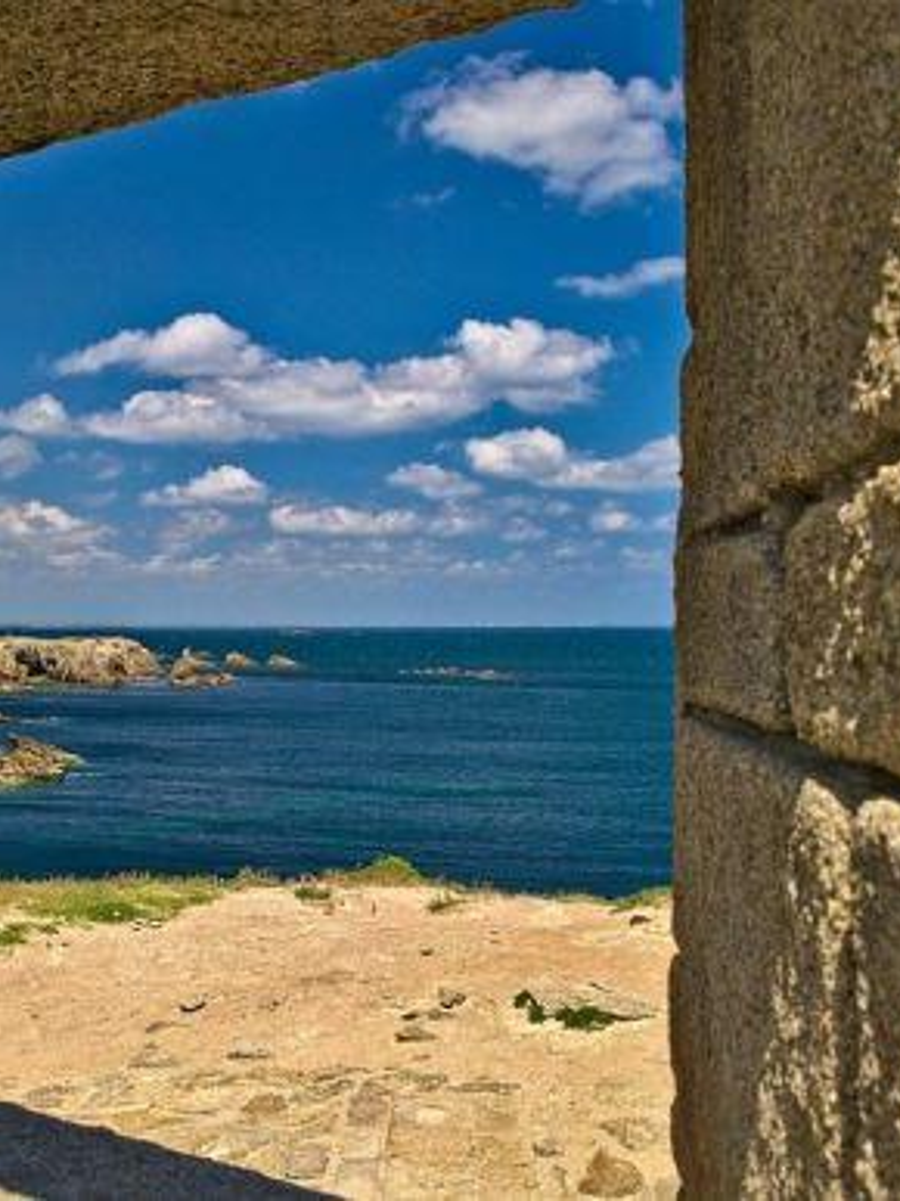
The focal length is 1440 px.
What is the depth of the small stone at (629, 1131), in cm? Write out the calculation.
Endpoints: (599, 1128), (666, 1128)
True size ≈ 24.9 cm
Size in pixels = 666 - 599 = 67 px
Distance = focal length * true size / size in pixels = 1440 * 24.9 / 67 = 535.2 cm
